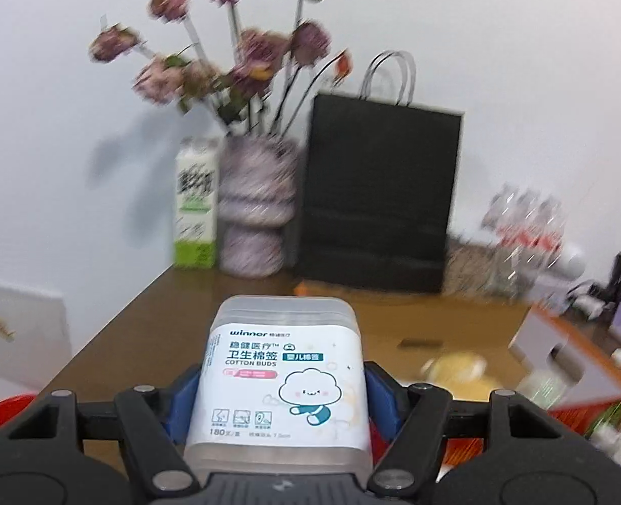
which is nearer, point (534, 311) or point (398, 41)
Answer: Point (534, 311).
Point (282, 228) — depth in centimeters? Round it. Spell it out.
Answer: Sixty-eight centimetres.
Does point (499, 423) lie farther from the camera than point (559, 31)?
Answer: No.
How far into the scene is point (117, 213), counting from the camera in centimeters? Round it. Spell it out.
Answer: Seventy-six centimetres.
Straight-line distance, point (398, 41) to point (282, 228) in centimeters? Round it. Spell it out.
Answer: Forty-four centimetres.
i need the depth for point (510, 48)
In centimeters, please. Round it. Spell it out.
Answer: Sixty-five centimetres.
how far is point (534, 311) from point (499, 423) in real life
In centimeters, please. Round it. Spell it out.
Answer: Forty-seven centimetres.
